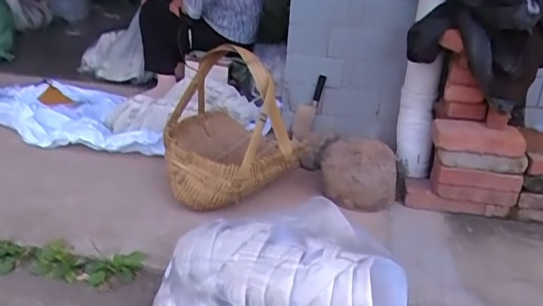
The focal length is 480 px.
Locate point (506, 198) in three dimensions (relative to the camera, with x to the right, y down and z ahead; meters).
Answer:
(0.714, 0.138, 1.452)

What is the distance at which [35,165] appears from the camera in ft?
5.18

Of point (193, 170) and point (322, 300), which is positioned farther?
point (193, 170)

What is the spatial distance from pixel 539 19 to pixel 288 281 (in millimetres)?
1061

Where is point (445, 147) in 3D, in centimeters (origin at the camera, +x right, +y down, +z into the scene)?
(50.9, -1.5, 139.2)

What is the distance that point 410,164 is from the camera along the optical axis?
1.58m

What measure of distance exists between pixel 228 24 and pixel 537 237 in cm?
137.6

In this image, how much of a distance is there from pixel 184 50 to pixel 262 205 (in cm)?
83.3

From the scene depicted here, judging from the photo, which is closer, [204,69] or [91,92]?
[204,69]

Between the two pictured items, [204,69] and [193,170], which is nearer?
[193,170]

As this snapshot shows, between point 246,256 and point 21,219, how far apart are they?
2.493 ft

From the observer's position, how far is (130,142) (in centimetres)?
161.7

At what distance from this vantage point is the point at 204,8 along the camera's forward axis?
74.61 inches

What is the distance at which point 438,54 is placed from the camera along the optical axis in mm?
1374

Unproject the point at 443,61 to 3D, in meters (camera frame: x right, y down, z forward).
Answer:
(0.521, -0.277, 1.445)

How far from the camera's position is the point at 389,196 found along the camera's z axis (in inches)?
56.55

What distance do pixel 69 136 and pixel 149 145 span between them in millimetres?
296

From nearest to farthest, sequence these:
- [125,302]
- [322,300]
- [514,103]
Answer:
[322,300] < [125,302] < [514,103]

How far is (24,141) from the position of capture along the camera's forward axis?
68.79 inches

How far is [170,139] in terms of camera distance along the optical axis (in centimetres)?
143.4

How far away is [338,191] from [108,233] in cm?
67.3

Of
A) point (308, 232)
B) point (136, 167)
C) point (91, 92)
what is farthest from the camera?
point (91, 92)

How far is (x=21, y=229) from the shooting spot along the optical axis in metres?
1.29
